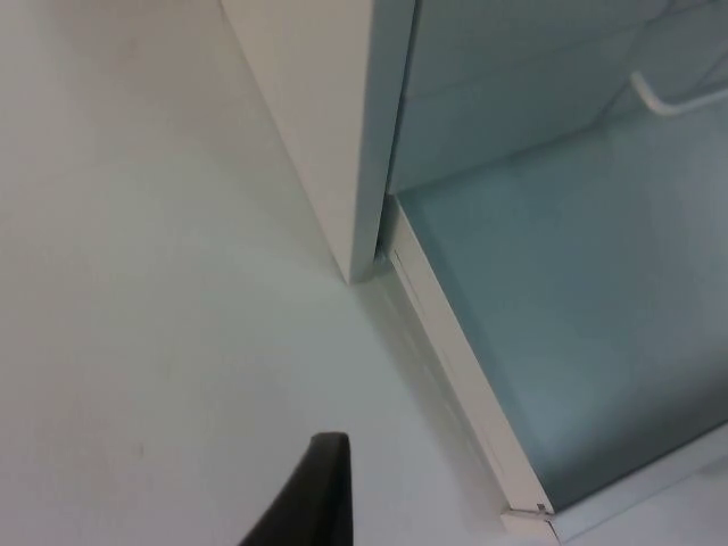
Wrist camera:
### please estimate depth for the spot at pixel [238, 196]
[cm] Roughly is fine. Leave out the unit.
46

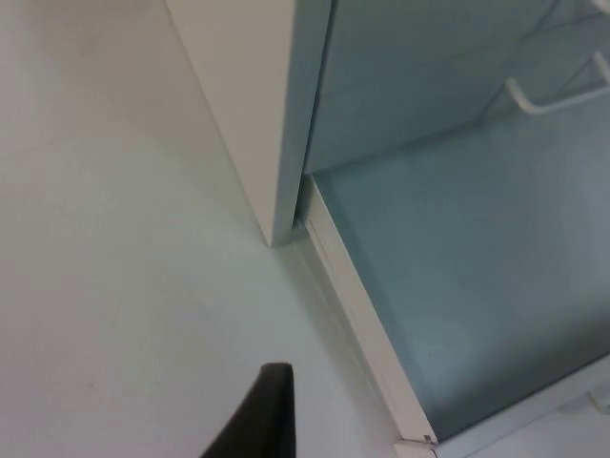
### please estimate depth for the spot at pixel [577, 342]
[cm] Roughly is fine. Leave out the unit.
42

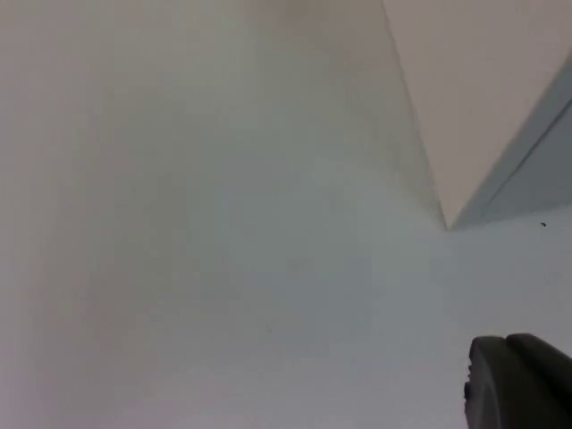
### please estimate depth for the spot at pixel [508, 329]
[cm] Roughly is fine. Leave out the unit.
38

